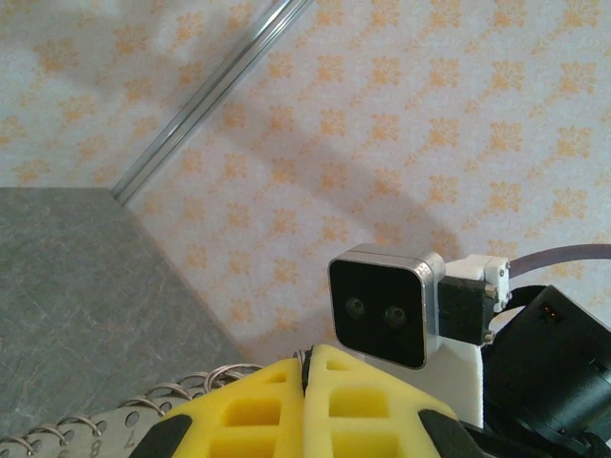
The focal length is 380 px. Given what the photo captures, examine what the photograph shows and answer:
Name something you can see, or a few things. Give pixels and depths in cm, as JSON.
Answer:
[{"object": "aluminium corner post", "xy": [205, 100], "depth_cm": 69.1}, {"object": "patterned back wall", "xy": [430, 125], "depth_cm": 62.1}]

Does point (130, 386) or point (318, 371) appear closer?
point (318, 371)

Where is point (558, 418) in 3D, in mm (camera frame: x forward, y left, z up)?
(176, -122, -89)

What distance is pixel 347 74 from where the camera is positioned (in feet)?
2.117

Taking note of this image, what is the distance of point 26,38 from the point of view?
0.403m

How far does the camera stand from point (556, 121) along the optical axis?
57.3cm

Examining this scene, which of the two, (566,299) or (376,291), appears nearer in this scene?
(376,291)

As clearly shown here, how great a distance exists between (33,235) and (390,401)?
0.602 meters

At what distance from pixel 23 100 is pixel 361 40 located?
50.5 centimetres

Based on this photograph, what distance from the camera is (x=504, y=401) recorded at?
18.9 centimetres

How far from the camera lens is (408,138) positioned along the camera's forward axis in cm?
63.1

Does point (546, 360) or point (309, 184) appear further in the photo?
point (309, 184)

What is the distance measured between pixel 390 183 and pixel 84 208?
0.530 meters

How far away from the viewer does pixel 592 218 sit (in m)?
0.574

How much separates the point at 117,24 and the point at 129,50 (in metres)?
0.046

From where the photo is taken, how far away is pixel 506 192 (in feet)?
1.972

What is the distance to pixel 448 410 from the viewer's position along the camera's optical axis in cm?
6.4

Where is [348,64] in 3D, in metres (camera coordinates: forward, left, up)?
(0.643, -0.083, 0.285)
